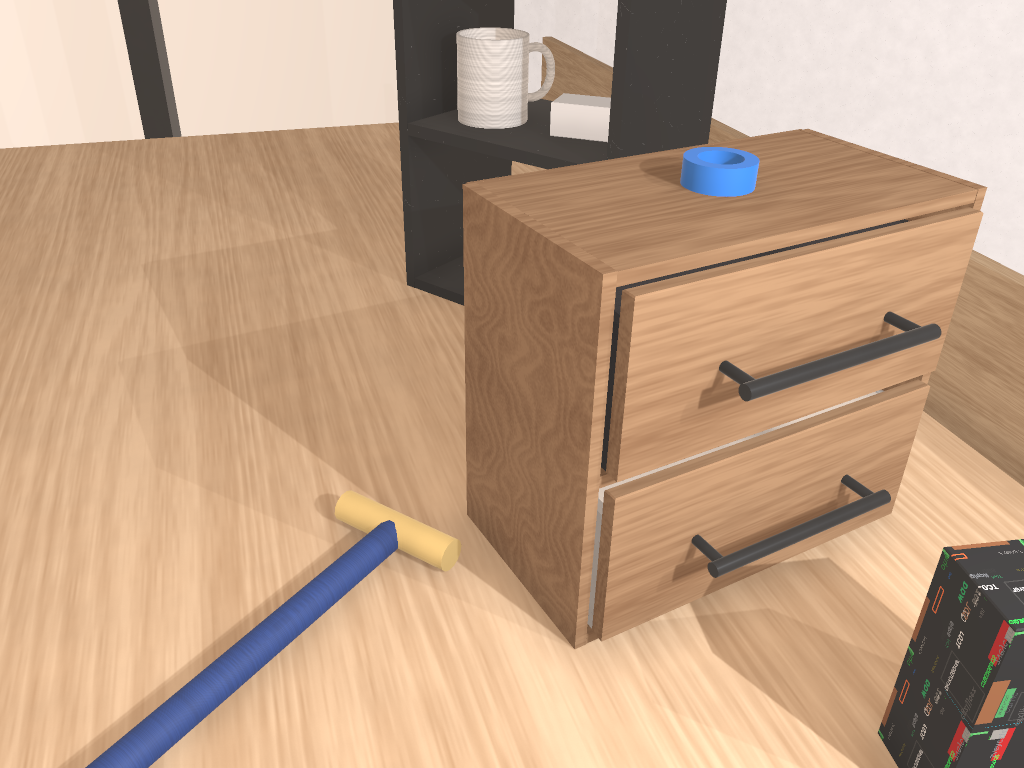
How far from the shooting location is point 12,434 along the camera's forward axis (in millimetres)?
842

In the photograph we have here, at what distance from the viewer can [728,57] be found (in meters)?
3.598

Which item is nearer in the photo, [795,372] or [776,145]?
[795,372]

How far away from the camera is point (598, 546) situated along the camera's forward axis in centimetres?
59.1

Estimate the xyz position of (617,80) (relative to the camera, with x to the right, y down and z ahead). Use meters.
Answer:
(0.101, -0.290, 0.840)

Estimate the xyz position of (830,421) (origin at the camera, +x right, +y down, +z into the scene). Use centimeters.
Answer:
(23.0, 2.7, 63.3)

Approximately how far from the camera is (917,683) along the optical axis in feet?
1.708

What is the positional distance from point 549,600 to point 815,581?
0.215m

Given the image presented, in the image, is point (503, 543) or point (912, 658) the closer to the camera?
point (912, 658)

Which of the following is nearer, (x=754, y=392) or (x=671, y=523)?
(x=754, y=392)

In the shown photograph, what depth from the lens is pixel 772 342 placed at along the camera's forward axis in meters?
0.557

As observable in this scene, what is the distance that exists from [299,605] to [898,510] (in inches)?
20.08

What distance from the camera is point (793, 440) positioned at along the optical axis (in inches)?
24.41

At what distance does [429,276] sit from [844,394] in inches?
24.97

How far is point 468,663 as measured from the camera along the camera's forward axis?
0.613 m

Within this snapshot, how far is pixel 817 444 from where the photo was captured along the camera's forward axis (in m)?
0.638

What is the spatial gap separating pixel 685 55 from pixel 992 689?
68.2cm
